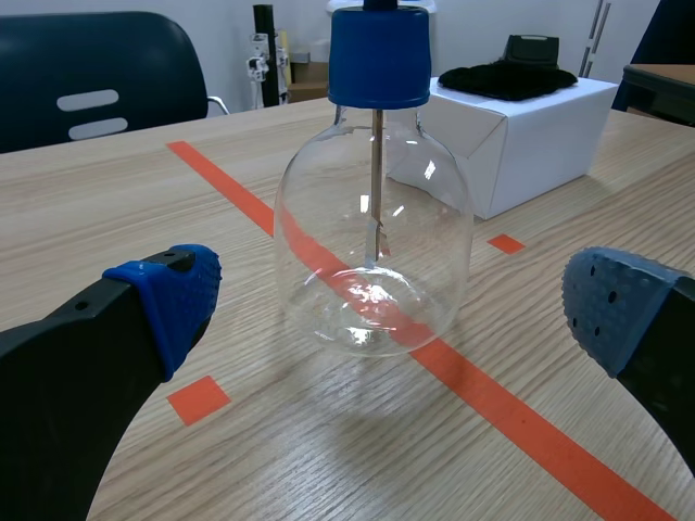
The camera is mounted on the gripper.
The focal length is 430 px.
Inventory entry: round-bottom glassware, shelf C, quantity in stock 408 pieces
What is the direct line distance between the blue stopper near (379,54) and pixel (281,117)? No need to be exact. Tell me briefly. ~39 cm
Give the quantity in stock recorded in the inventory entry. The recorded quantity in stock is 408 pieces.
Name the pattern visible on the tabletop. Light wood grain
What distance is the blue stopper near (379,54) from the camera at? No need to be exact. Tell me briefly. Looks like 15 cm.
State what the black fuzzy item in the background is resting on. The black fuzzy item is on top of a white box.
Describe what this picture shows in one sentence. A clear glass vessel with a blue top and a thin rod inside it is between two gripper fingers over a wood-grain table marked with orange-red strips, with a white box behind it.
